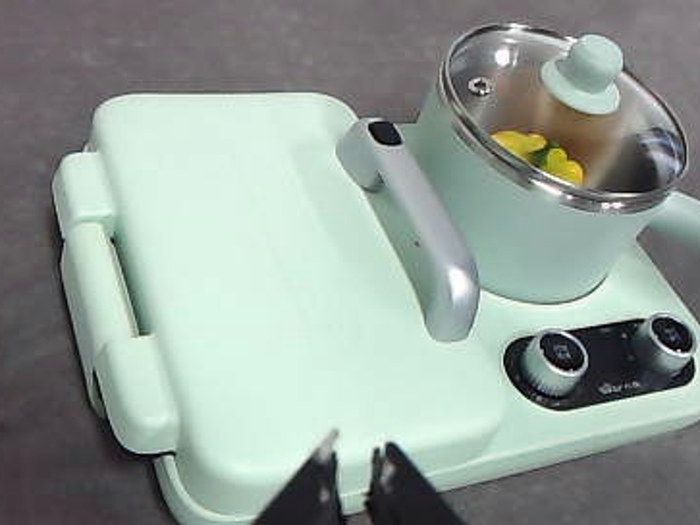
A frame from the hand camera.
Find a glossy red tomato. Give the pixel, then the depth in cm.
not in frame
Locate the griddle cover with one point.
<249, 253>
